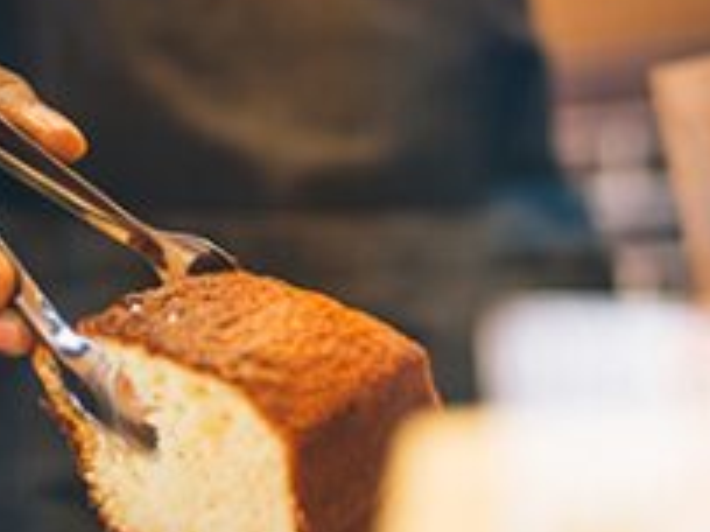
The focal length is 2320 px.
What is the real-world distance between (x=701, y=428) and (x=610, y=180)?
0.85 feet

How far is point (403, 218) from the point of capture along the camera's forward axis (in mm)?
1009

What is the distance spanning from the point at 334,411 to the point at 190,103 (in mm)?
163

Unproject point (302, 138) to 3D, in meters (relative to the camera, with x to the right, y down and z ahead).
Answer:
(-0.02, -0.06, 1.03)

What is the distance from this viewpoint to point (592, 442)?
70 cm

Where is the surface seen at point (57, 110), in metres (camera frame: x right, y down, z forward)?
(-0.14, -0.07, 1.06)

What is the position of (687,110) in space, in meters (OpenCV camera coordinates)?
(0.15, -0.07, 1.09)

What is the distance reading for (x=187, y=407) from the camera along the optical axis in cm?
98

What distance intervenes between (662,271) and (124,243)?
0.77 feet

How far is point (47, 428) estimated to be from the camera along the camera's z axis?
104 centimetres

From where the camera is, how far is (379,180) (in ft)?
3.35

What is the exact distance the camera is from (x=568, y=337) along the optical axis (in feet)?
3.08

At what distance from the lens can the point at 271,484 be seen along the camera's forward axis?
986 mm

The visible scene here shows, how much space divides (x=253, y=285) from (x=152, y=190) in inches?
2.6

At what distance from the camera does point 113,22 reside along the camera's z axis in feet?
3.52

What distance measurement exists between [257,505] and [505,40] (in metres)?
0.24

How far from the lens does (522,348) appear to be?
3.06 feet

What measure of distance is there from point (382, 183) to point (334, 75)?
58 millimetres
